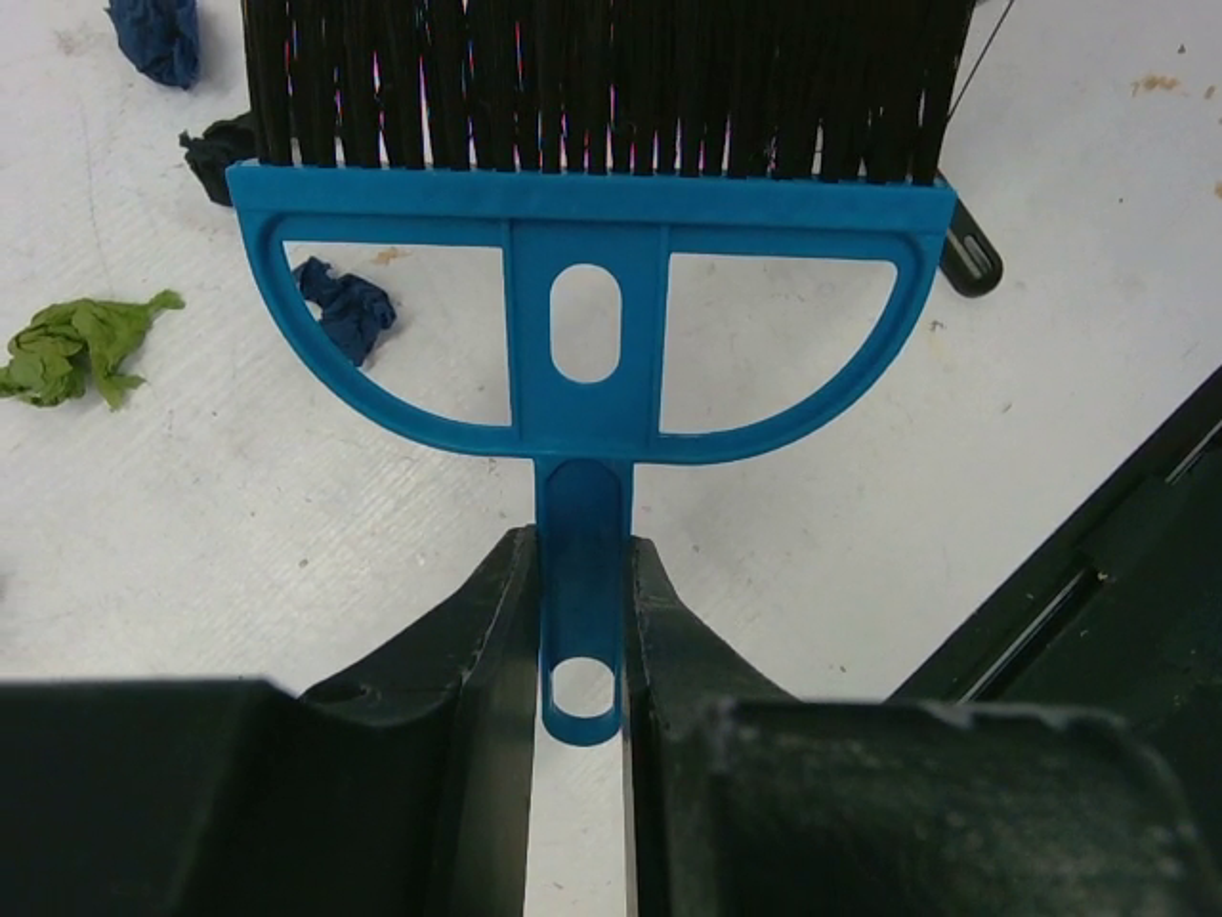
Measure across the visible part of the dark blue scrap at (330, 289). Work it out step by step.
Real span ≈ 4.1 cm
Endpoints: (304, 263), (377, 336)
Span in the image = √((377 − 304)² + (336 − 263)²) = 103 px
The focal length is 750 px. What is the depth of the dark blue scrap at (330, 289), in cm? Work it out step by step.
Distance = focal length × real span / span in the image = 750 × 4.1 / 103 = 29.9 cm
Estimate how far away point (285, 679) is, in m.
0.306
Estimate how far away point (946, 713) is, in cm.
3.4
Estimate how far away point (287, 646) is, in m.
0.306
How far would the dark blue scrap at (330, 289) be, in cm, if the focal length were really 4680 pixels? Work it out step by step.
Distance = focal length × real span / span in the image = 4680 × 4.1 / 103 = 186.3 cm
